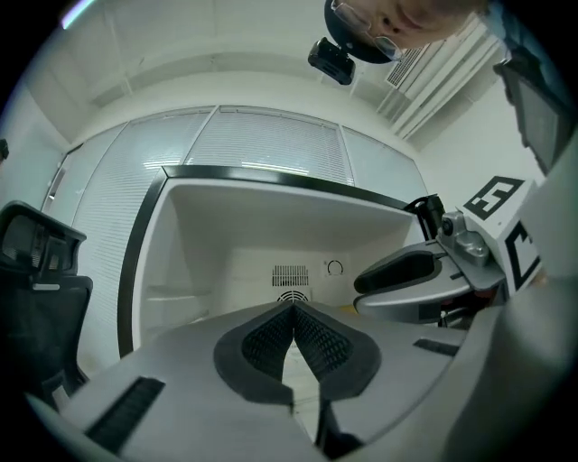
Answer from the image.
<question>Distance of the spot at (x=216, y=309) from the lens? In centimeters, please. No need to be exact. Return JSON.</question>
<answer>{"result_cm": 25}</answer>
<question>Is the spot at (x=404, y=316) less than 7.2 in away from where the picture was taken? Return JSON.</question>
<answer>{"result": true}</answer>
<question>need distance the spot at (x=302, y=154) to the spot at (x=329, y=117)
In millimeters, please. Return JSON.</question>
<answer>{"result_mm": 652}</answer>
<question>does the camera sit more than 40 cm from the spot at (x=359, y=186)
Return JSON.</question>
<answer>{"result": true}</answer>
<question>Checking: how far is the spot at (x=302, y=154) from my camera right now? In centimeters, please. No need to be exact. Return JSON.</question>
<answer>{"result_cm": 82}</answer>
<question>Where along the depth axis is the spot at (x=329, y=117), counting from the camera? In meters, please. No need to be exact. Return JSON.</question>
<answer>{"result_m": 1.02}</answer>
